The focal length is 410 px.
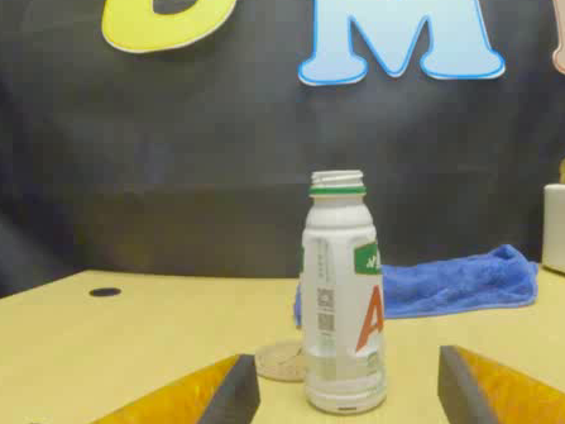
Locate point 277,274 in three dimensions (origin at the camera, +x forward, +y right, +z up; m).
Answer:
(0.594, -0.009, -0.106)

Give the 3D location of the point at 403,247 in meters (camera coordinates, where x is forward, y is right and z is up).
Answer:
(0.570, 0.178, -0.062)

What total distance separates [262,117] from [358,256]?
38.5cm

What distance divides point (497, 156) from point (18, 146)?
0.83 meters

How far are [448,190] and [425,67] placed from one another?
21.5 cm

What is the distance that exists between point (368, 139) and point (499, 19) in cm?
33.5

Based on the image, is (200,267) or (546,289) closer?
(546,289)

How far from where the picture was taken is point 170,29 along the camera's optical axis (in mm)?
570

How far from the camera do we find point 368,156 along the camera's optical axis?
55.9cm

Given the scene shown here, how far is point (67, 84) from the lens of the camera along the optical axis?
1.956 ft

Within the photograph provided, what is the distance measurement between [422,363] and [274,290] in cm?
26.8

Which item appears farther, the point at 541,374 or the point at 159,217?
the point at 159,217

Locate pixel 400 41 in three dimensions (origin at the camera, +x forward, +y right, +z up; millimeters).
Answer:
(534, 173, 293)

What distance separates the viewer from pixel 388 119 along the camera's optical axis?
1.804 feet

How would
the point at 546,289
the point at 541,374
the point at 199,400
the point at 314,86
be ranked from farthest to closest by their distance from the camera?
the point at 314,86 > the point at 546,289 > the point at 541,374 > the point at 199,400

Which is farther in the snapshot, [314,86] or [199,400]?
[314,86]

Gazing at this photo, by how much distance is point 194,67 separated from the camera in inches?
22.52

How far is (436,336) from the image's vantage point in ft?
1.22

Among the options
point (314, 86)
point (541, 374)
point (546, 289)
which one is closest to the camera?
point (541, 374)

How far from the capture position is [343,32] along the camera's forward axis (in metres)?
0.54

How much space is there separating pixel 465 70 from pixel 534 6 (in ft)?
0.72

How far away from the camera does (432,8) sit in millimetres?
522

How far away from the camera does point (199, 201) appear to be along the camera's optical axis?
0.59 metres
